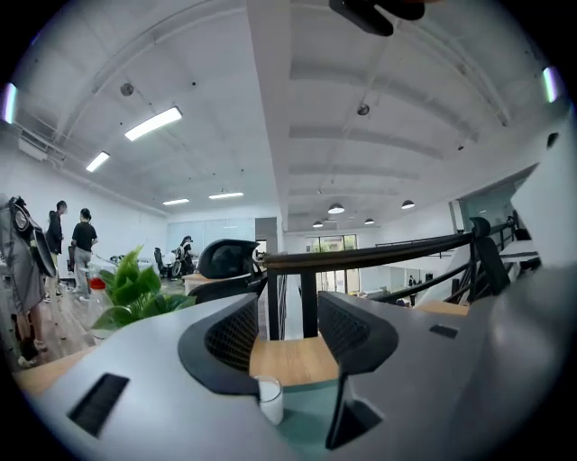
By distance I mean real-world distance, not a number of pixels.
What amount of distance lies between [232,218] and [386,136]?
587.2 cm

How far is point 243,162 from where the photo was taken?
3.829 meters

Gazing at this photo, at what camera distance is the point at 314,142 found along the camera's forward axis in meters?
3.148

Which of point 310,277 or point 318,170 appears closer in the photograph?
point 310,277

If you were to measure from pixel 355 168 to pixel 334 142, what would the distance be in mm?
1608

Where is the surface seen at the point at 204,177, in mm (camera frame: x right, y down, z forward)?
(-2951, -1859, 4266)

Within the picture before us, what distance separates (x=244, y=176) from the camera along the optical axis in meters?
4.542

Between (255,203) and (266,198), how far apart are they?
1.650 feet

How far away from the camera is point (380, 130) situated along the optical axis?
2572mm

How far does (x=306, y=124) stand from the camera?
2.635 meters

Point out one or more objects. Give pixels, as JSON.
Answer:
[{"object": "cup", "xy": [269, 398]}, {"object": "dish", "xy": [311, 425]}]

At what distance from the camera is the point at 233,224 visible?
5269mm

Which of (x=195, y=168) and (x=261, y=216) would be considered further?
(x=261, y=216)

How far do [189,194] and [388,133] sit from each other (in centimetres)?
748.6

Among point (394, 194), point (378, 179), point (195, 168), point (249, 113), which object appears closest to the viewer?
point (249, 113)

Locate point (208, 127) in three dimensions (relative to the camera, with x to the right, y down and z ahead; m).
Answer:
(-1.736, -2.283, 2.359)

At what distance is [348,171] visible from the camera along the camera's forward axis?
14.293ft

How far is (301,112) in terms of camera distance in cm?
229.4
